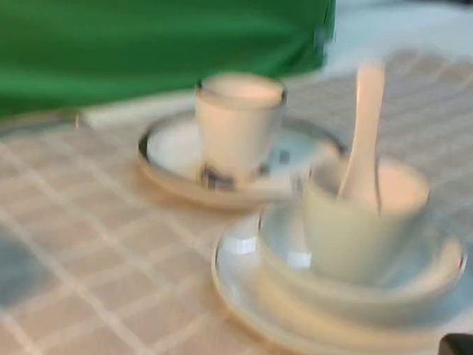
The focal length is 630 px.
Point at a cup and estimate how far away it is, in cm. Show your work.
Location: (359, 237)
Edges: (303, 222), (423, 222)
Apparent size = 423 - 303 = 120 px
True size ~ 6.9 cm
Depth = focal length * true size / apparent size = 630 * 6.9 / 120 = 36.2 cm
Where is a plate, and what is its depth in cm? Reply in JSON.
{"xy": [171, 161], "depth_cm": 55.7}
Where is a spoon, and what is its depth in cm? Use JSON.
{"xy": [359, 188], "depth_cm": 38.3}
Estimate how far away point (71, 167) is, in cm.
54.4
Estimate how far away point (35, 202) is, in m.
0.490
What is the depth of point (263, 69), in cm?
81.5
